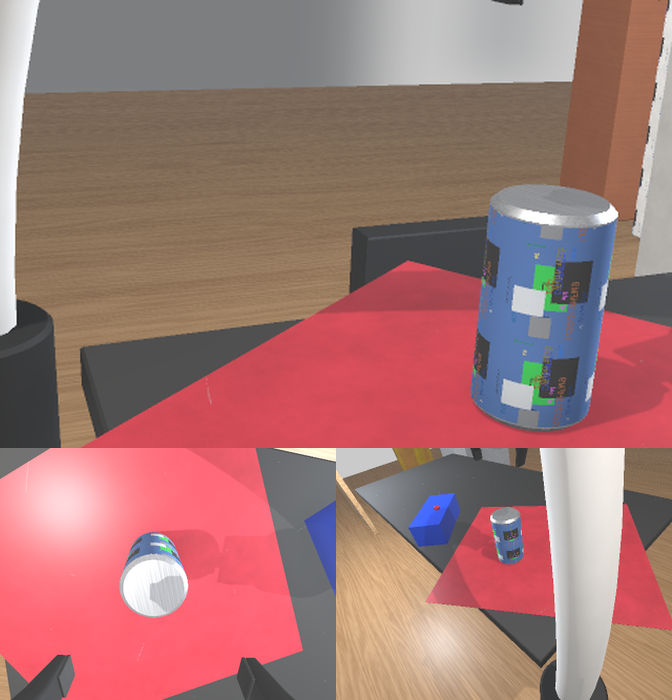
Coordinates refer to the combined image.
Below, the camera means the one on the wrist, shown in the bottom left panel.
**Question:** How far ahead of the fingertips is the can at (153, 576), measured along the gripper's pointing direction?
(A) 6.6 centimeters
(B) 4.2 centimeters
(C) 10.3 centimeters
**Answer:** (C)

